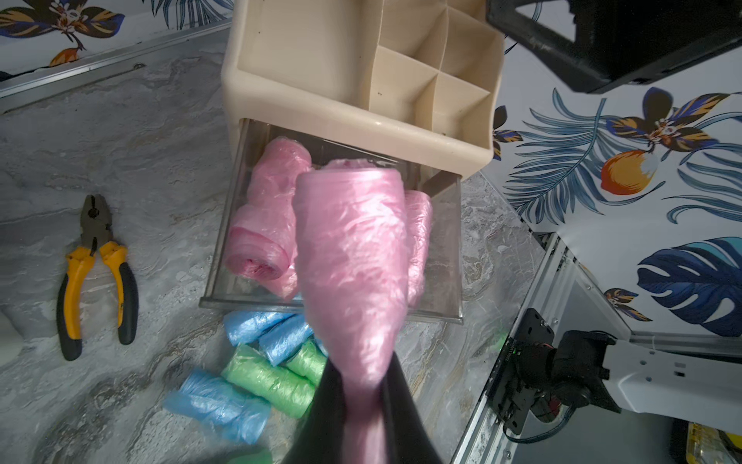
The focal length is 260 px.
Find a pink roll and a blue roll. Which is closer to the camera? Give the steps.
Pink roll: pixel (418, 203), depth ≈ 23.9 cm
Blue roll: pixel (279, 343), depth ≈ 30.8 cm
Compare the depths: 23.9 < 30.8
Closer to the camera: pink roll
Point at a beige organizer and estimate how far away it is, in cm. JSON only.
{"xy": [377, 76], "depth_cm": 20.0}
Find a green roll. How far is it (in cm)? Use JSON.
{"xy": [271, 382], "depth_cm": 29.9}
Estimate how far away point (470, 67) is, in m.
0.238
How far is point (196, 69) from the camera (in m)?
0.408
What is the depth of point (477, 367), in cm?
43.9
